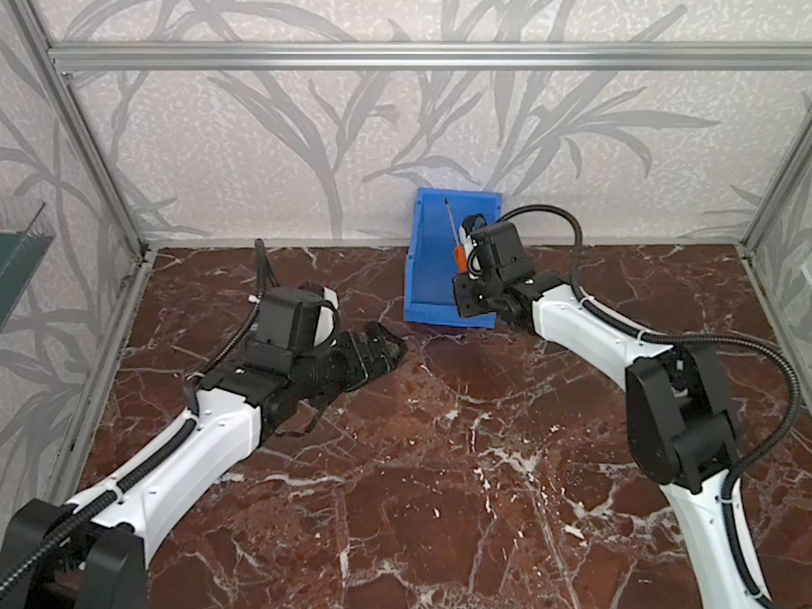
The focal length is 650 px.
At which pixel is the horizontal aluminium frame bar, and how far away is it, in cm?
(62, 56), 95.5 cm
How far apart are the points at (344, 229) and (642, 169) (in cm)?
56.3
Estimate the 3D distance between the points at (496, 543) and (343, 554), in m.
0.21
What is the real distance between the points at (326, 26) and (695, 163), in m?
0.68
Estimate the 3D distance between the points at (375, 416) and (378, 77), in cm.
53.0
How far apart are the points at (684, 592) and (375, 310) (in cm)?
63.0
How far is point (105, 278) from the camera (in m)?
1.19
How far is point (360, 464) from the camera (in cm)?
95.6
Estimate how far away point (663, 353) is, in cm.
64.4
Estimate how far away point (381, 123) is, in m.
1.08
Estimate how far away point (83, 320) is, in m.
1.10
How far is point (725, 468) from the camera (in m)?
0.64
